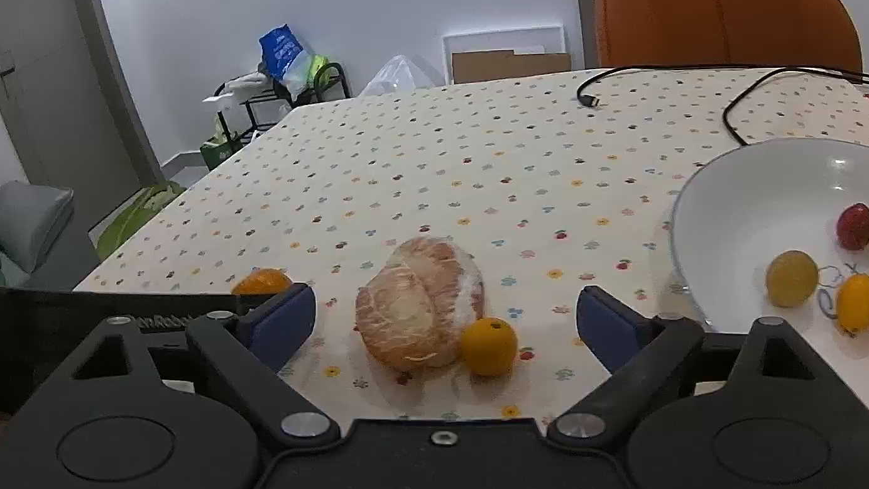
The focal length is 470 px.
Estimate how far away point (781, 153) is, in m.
0.230
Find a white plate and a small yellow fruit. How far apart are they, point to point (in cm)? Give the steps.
White plate: pixel (771, 197), depth ≈ 22.3 cm
Small yellow fruit: pixel (488, 345), depth ≈ 18.7 cm
Offset in the image plane ≈ 17.9 cm
Depth offset = 22.3 − 18.7 = 3.6 cm
Total distance = √(offset in the image plane² + depth offset²) = √(17.9² + 3.6²) = 18.3 cm
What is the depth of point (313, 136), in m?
0.500
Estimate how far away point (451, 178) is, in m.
0.357
